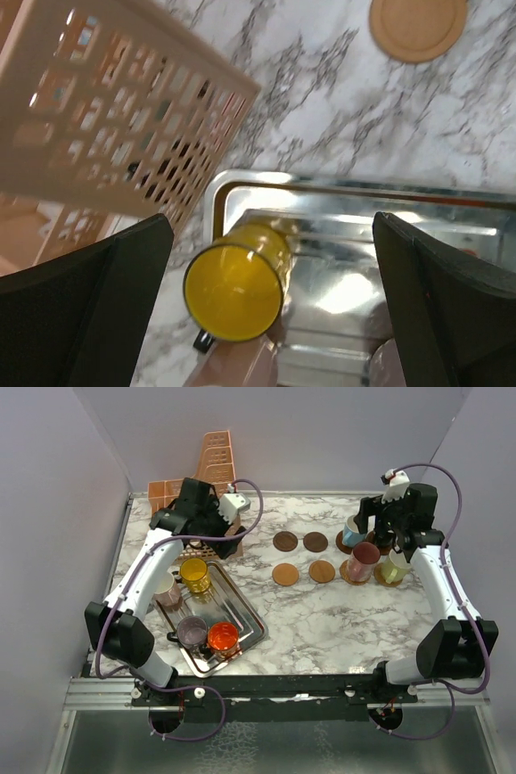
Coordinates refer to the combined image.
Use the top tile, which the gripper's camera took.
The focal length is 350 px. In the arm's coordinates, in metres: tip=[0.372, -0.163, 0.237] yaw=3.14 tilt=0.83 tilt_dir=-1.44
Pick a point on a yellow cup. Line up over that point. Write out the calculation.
Yellow cup: pixel (236, 290)
Where the gripper would land: (308, 184)
Offset right in the picture ≈ -0.060 m
Offset up in the picture ≈ -0.090 m
Picture right, in the arm's axes = (cos(yaw), sin(yaw)) = (cos(3.14), sin(3.14)) = (-1.000, 0.002)
Picture up, in the arm's axes = (-sin(yaw), cos(yaw)) = (-0.002, -1.000)
Move = offset right · picture right + offset up · picture up = -0.060 · (-1.000, 0.002) + (-0.090) · (-0.002, -1.000) = (0.060, 0.090) m
Target = tip + move = (0.372, -0.163) + (0.060, 0.090) = (0.432, -0.073) m
Length of the move = √(0.060² + 0.090²) = 0.108 m
Lined up already (within 0.02 m)? 0.108 ≥ 0.02, so no
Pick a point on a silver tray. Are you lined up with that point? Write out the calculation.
Silver tray: pixel (356, 186)
Where the gripper would land: (308, 184)
Offset right in the picture ≈ 0.049 m
Offset up in the picture ≈ -0.001 m
Picture right, in the arm's axes = (cos(yaw), sin(yaw)) = (cos(3.14), sin(3.14)) = (-1.000, 0.002)
Picture up, in the arm's axes = (-sin(yaw), cos(yaw)) = (-0.002, -1.000)
Move = offset right · picture right + offset up · picture up = 0.049 · (-1.000, 0.002) + (-0.001) · (-0.002, -1.000) = (-0.049, 0.001) m
Target = tip + move = (0.372, -0.163) + (-0.049, 0.001) = (0.323, -0.162) m
Length of the move = √((-0.049)² + 0.001²) = 0.049 m
Lined up (within 0.02 m)? 0.049 ≥ 0.02, so no
